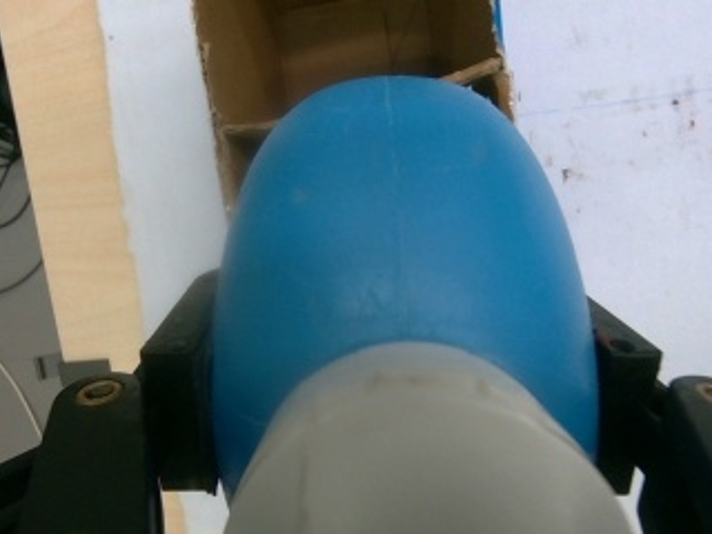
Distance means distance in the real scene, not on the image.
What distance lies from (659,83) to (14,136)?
1.14 meters

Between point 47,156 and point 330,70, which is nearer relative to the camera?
point 330,70

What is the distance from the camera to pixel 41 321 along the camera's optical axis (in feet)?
3.50

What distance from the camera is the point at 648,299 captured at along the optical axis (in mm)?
327

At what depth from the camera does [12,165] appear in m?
1.01

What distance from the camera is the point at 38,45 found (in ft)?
1.13

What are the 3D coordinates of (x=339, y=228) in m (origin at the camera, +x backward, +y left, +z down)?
(-0.069, 0.002, -0.006)

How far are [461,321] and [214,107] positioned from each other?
131 millimetres

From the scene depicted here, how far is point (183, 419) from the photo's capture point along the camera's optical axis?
2.84 inches

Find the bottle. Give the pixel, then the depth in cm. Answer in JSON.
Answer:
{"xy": [390, 223], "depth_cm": 6.9}

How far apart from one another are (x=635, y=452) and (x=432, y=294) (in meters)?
0.04

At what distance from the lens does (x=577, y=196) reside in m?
0.32

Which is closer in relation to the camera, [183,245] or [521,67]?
[521,67]

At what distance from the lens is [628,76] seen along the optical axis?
0.31m

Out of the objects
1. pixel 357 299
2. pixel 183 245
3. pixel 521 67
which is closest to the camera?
pixel 357 299

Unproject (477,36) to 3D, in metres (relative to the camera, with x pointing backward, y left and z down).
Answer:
(-0.177, -0.044, -0.084)

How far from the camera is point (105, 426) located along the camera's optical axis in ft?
0.20

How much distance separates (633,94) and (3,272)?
4.036 ft
